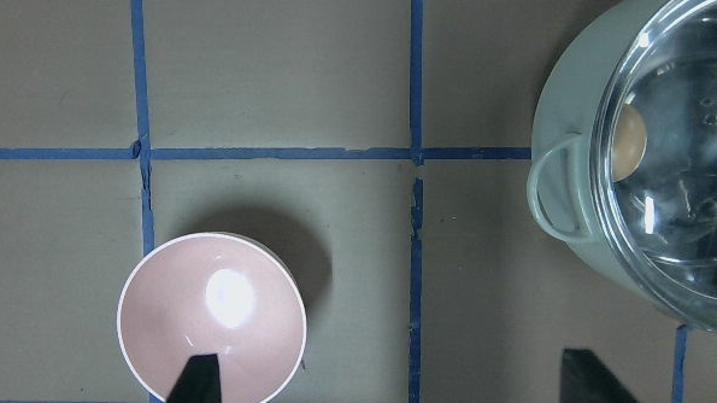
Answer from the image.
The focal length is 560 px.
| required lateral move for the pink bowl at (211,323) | left |
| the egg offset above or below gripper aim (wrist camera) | up: 5cm |
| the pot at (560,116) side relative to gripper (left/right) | right |
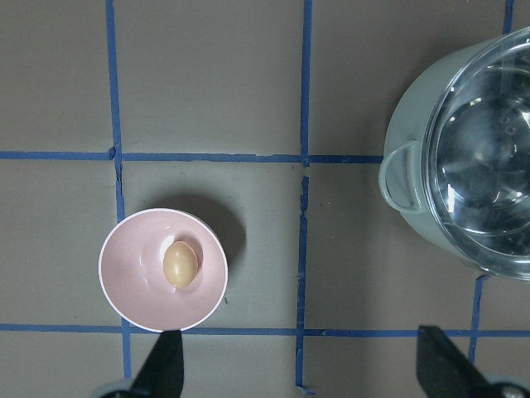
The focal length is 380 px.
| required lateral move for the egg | left |
